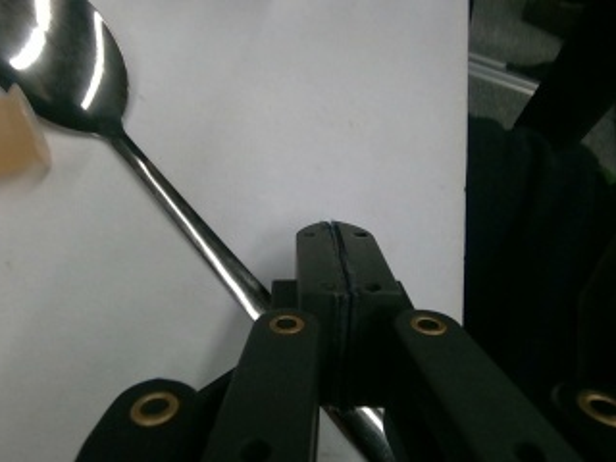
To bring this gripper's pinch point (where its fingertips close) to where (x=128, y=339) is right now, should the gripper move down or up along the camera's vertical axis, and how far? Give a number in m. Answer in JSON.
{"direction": "down", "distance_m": 0.019}

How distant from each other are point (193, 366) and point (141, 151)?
0.064 m

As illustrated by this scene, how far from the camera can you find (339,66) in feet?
0.503

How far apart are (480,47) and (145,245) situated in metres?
1.137

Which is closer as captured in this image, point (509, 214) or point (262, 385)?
point (262, 385)

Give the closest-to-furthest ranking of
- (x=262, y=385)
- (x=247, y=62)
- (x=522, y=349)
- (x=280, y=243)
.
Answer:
1. (x=262, y=385)
2. (x=280, y=243)
3. (x=247, y=62)
4. (x=522, y=349)

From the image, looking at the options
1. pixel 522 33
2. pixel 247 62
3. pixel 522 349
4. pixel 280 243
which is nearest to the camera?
pixel 280 243

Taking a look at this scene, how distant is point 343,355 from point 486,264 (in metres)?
0.160

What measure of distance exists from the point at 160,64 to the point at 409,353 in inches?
4.86

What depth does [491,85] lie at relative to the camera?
39.03 inches

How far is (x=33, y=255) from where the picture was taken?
10.3cm

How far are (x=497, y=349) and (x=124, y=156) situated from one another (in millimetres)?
170

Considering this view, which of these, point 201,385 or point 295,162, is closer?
point 201,385

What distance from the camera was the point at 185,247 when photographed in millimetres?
112

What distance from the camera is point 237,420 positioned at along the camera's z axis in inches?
1.99

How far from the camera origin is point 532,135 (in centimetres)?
26.3

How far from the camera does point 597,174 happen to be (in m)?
0.245

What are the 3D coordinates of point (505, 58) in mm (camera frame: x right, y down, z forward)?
(485, -424, 1038)

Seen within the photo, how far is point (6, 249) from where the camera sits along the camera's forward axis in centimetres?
10.2

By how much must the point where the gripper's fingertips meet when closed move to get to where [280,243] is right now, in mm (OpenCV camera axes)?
(-14, -4, 4)

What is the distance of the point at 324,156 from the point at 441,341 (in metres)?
0.081

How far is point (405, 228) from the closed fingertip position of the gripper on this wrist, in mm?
29

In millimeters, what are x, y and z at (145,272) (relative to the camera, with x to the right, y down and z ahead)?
(-42, 11, 106)

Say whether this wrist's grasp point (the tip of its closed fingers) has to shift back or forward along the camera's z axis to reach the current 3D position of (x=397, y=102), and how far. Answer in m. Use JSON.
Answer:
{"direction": "forward", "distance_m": 0.037}

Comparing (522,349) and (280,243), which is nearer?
(280,243)

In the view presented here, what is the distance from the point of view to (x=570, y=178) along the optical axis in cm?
23.7

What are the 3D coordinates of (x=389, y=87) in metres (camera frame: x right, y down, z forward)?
(0.030, -0.052, 0.153)
